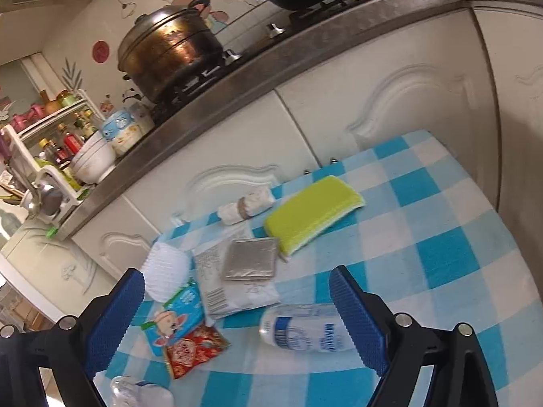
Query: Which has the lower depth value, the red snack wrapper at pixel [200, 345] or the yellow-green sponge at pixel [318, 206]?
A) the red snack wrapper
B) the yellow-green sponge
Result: A
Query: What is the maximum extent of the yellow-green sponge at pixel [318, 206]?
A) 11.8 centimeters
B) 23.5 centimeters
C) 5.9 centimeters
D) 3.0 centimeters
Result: A
